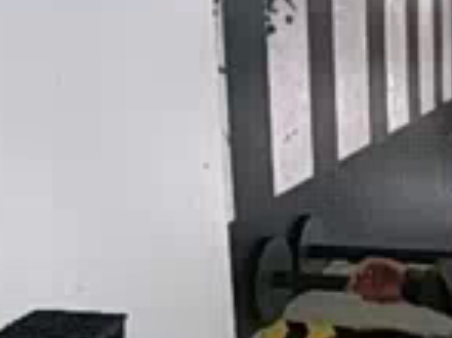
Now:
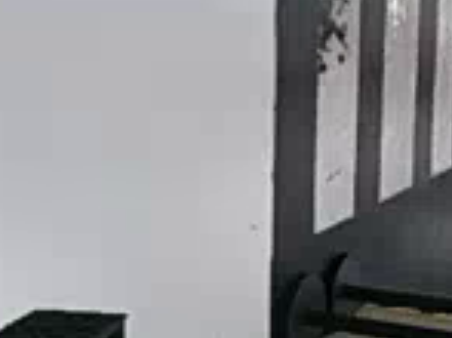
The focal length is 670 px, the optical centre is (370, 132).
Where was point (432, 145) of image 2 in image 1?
[387, 102]
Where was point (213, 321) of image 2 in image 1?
[173, 259]
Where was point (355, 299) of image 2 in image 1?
[321, 258]
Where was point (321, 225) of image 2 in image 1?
[281, 187]
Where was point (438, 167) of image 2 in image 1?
[394, 123]
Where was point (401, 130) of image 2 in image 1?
[355, 89]
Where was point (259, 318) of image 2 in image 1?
[220, 257]
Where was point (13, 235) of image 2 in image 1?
out of view
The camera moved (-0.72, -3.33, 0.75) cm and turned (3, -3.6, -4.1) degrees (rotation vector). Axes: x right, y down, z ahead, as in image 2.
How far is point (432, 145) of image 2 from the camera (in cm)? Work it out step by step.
Match in image 1: (387, 102)
Lens distortion: small
Without the rotation = (387, 102) rotated by (-3, 3.6, 4.1) degrees = (430, 140)
Shift in y = 140 - 145 = -5 px, too small to triangulate
Depth by eye ≈ 403.7 cm
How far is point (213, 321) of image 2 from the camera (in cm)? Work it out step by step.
Match in image 1: (173, 259)
Lens distortion: small
Without the rotation = (173, 259) rotated by (-3, 3.6, 4.1) degrees = (206, 280)
Shift in y = 280 - 321 = -41 px
Pixels from centre = 280 - 132 = 148 px
Depth = (focal length × move down - pixels from centre × move ahead) / shift = (670 × (-3.33) - 148 × 0.75) / (-41) = (-2231.1 - 111) / (-41) = -2342.1 / (-41) = 57.1 cm
